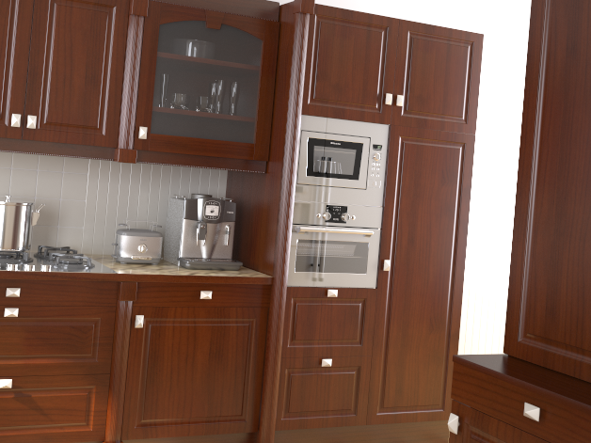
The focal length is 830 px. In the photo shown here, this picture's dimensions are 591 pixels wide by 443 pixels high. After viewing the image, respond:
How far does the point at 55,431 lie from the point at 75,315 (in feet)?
1.50

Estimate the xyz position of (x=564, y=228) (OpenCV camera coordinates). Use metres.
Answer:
(0.72, 0.01, 2.29)

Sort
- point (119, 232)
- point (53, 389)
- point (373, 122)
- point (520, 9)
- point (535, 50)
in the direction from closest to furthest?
point (535, 50), point (53, 389), point (119, 232), point (373, 122), point (520, 9)

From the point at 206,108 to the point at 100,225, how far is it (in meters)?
0.79

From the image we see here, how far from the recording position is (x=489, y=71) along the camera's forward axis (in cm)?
487

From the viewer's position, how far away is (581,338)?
2.23 metres

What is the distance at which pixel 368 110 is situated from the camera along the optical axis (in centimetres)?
383

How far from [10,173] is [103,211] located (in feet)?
1.52

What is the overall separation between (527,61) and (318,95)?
1.39 metres

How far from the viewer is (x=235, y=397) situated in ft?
11.9

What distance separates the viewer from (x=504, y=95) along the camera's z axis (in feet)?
16.2

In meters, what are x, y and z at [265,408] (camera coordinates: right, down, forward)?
(-0.13, 0.80, 3.64)

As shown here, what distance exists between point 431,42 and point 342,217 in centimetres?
95

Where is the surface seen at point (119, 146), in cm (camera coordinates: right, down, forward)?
(-72, -31, 339)

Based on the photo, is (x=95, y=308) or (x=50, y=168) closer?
(x=95, y=308)

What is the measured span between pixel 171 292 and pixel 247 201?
672mm

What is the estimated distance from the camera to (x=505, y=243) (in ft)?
16.5

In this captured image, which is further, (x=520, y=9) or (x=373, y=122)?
(x=520, y=9)

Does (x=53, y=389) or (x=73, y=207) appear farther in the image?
(x=73, y=207)

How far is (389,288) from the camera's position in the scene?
13.0 feet

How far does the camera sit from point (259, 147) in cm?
370

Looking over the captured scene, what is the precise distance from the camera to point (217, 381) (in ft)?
11.8

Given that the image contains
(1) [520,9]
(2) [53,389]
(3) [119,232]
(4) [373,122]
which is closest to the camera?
(2) [53,389]
